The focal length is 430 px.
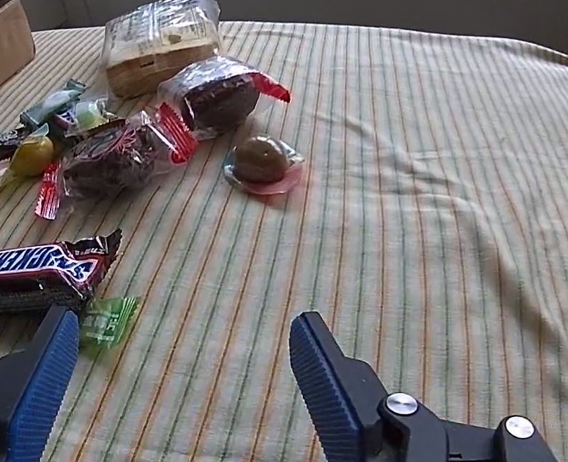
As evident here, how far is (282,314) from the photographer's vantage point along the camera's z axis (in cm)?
16.7

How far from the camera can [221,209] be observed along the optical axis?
0.675 ft

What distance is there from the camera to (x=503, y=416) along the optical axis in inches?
5.40

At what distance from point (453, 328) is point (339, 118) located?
0.491 feet

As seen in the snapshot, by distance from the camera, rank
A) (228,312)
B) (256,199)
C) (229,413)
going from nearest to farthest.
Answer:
(229,413), (228,312), (256,199)

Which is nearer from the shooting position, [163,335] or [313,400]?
[313,400]

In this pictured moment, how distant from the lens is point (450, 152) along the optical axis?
0.241m

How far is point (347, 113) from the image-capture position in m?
0.266

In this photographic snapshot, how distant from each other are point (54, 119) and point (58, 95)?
0.075ft

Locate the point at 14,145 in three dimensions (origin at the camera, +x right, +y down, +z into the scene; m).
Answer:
(-0.168, -0.054, 0.232)

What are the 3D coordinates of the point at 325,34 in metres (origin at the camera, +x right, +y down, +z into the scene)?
(0.042, -0.167, 0.349)

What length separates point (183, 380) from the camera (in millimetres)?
146

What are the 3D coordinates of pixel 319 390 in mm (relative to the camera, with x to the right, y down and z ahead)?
(9, 37, 96)

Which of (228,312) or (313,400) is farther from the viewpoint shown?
(228,312)

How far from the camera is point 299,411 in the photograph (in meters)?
0.141

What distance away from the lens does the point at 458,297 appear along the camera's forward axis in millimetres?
173

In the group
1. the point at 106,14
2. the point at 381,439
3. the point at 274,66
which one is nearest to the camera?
the point at 381,439

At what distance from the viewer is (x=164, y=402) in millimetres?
140

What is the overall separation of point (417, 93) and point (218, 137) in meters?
0.144

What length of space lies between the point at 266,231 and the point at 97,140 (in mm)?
96

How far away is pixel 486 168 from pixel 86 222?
22.0 cm

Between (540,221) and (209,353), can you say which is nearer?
(209,353)

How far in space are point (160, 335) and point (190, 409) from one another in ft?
0.110
